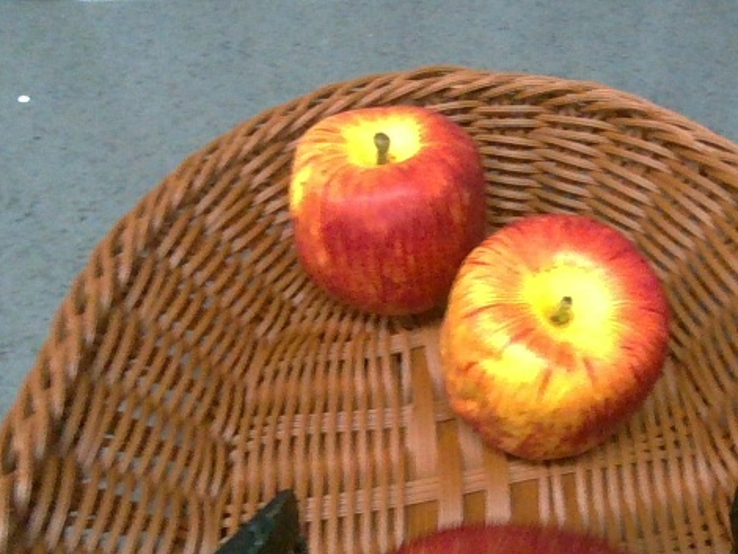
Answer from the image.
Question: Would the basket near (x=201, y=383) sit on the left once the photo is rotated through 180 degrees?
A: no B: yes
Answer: A

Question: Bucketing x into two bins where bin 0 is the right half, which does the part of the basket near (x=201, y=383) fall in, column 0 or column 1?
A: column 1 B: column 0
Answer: A

